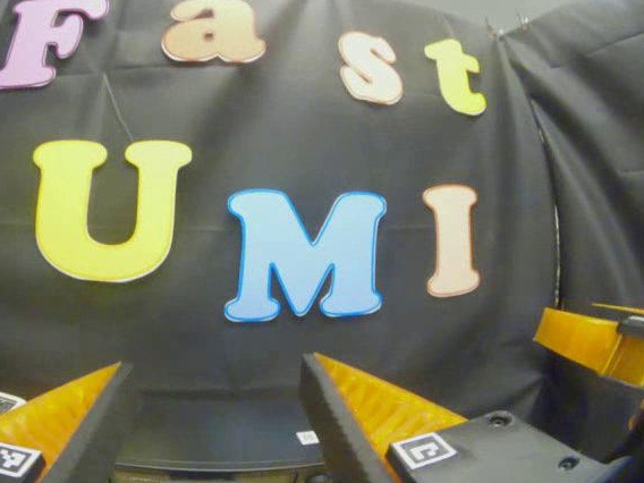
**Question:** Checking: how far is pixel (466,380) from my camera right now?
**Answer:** roughly 100.1cm

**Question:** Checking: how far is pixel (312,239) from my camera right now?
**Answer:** roughly 80.9cm

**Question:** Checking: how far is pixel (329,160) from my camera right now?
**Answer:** roughly 84.2cm

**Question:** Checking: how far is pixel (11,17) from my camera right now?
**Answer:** roughly 54.2cm

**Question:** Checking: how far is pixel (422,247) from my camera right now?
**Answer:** roughly 91.2cm

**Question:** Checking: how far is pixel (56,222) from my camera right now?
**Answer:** roughly 59.4cm

